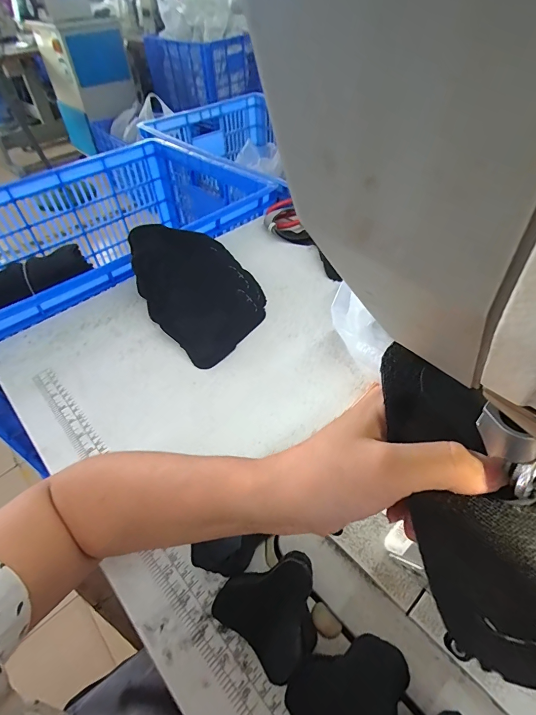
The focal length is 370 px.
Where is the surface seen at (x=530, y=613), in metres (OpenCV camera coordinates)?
(0.098, 0.096, 0.140)

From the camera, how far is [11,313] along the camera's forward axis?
1.771 feet

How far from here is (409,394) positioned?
0.173m

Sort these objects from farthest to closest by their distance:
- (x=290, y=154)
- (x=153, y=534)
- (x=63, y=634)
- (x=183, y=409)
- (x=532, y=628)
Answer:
(x=63, y=634)
(x=183, y=409)
(x=153, y=534)
(x=532, y=628)
(x=290, y=154)

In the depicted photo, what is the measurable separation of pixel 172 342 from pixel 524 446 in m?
0.447

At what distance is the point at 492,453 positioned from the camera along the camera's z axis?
0.154 m

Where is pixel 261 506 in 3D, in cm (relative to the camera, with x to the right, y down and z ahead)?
(-0.3, 7.3, 18.2)

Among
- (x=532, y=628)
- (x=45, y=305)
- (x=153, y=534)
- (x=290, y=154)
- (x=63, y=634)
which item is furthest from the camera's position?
(x=63, y=634)

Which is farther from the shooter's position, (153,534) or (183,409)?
(183,409)

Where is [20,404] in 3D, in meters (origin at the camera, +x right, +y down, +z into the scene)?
(-0.300, 0.057, 0.454)

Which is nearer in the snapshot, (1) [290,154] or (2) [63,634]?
(1) [290,154]

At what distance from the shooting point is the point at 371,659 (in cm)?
23.4

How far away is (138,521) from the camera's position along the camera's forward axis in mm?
248

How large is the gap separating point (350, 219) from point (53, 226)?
123.8 centimetres

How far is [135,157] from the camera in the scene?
3.554 ft

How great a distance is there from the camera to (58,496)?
27.1cm

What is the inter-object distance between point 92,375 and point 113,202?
87.8 cm

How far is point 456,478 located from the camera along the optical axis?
0.153 m

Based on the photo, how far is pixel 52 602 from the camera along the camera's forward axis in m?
0.269

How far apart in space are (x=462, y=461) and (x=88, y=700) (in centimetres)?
49.0

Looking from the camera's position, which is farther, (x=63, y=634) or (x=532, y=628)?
(x=63, y=634)

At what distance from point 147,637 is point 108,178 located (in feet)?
3.668

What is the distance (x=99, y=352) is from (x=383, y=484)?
0.460m
